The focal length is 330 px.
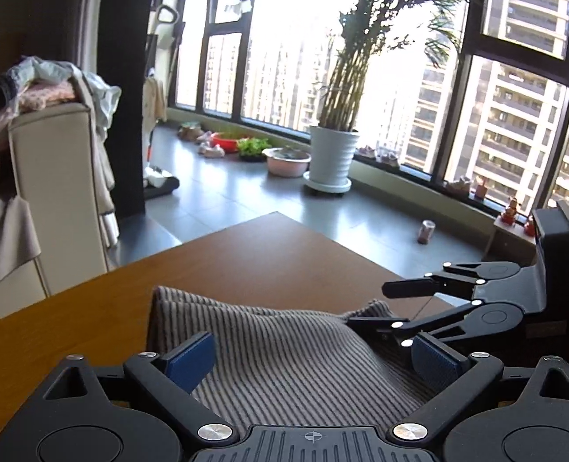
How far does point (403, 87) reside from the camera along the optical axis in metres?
1.884

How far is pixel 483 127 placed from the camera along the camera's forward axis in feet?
5.429

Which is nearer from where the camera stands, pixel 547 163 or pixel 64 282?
pixel 64 282

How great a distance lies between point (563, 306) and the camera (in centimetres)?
15.6

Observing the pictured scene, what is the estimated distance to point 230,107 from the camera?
3163 mm

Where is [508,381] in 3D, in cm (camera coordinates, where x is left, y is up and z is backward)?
(-6.3, -4.2, -7.1)

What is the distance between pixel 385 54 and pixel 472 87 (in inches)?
23.13

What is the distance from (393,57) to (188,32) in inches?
104.72

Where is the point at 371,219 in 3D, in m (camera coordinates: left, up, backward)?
(-0.494, 0.072, -1.863)

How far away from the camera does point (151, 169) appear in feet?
6.181

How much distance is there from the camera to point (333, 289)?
0.354m

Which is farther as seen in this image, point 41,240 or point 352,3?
point 352,3

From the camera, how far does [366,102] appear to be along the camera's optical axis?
2.089 m

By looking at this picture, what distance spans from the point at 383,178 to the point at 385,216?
0.331m

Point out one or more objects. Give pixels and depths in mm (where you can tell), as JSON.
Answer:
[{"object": "grey-and-black striped knitted garment", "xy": [285, 353]}, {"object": "potted plant", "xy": [333, 158], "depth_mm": 1972}, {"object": "wooden table", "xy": [90, 309], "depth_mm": 281}]

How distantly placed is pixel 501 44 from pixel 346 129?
111.8 cm

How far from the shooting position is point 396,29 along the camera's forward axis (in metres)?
1.671

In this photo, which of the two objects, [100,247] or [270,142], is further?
[270,142]
